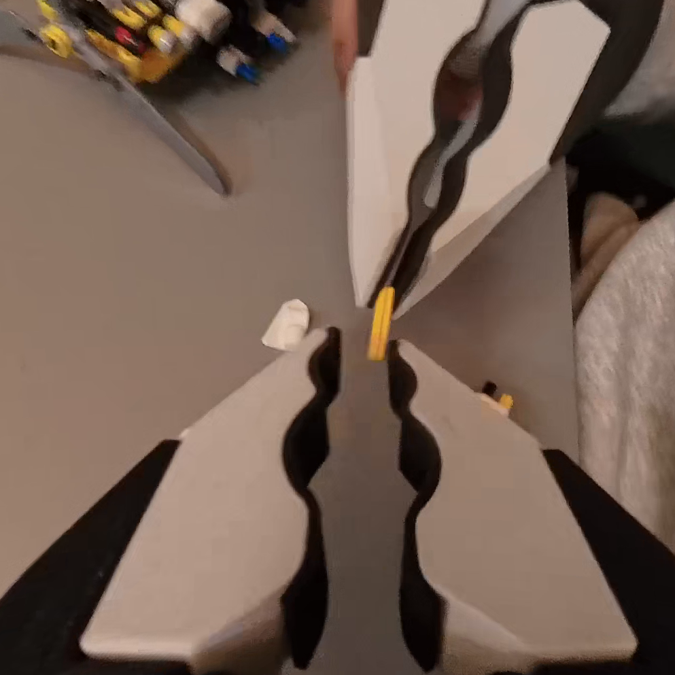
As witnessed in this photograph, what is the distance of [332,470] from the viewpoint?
0.18 metres

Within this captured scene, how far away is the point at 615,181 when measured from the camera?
0.40 metres

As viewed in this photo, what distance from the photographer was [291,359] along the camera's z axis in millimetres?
121

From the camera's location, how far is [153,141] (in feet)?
0.77

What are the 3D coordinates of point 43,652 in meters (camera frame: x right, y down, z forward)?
(-0.034, 0.037, 0.062)

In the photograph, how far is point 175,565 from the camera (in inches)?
2.85

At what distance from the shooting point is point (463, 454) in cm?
9.1

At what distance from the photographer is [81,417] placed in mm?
173

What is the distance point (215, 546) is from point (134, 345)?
12.7cm

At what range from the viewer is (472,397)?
106 mm

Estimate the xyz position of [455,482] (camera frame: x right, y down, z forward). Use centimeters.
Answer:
(1.9, 2.4, 8.5)

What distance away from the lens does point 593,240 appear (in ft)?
1.16

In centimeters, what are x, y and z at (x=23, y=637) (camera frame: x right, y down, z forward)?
(-3.7, 3.6, 6.4)
